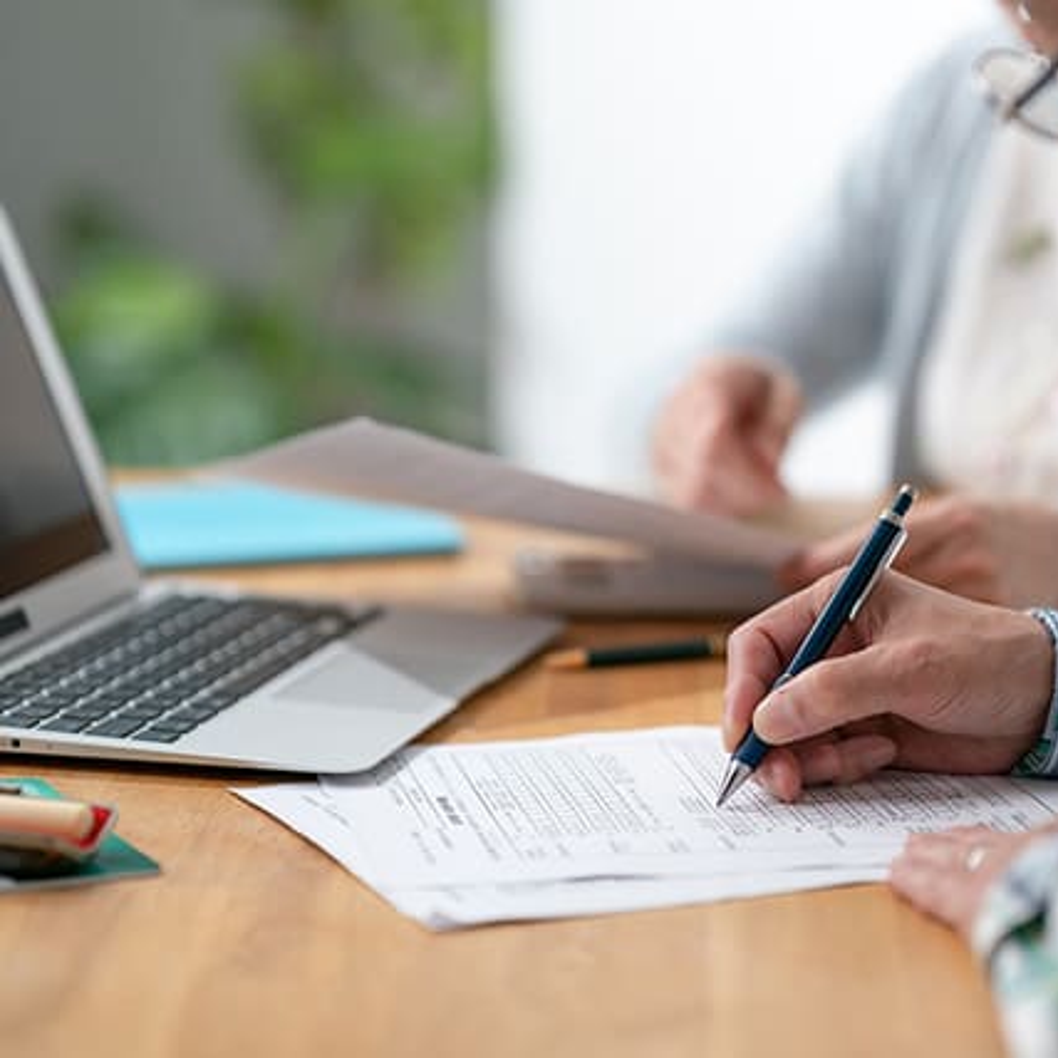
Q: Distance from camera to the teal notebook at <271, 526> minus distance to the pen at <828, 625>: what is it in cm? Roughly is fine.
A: 46 cm
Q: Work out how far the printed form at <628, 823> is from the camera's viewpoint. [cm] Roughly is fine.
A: 91 cm
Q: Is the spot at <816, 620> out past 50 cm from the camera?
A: yes
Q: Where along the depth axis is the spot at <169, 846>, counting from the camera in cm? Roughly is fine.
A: 90 cm
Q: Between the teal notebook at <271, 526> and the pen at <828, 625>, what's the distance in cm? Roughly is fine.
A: 54 cm
